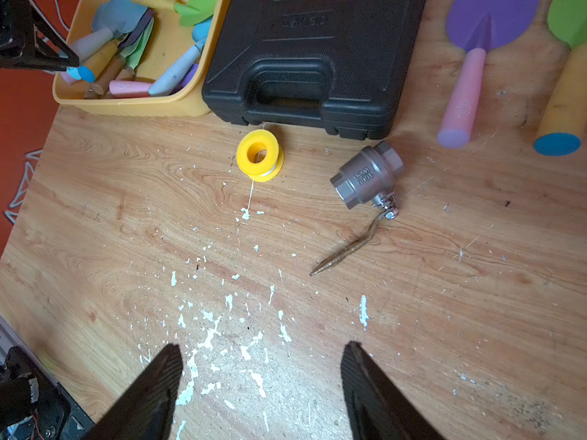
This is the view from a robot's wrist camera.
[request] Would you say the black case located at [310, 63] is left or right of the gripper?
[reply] right
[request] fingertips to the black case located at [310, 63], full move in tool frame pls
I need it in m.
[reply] 0.049 m to the right, 0.105 m up, 0.241 m forward
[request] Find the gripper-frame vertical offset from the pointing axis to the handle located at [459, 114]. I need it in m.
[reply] 0.064 m up
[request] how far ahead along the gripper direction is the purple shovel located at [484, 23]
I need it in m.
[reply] around 0.255 m
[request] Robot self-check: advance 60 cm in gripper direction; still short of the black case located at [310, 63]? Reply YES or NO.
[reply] NO
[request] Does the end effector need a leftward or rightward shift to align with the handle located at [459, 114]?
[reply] right
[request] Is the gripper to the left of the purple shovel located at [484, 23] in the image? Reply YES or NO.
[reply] YES
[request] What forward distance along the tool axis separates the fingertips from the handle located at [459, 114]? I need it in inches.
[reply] around 7.0 in
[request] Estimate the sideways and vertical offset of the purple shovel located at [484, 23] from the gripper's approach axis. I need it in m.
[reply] 0.231 m to the right, 0.140 m up
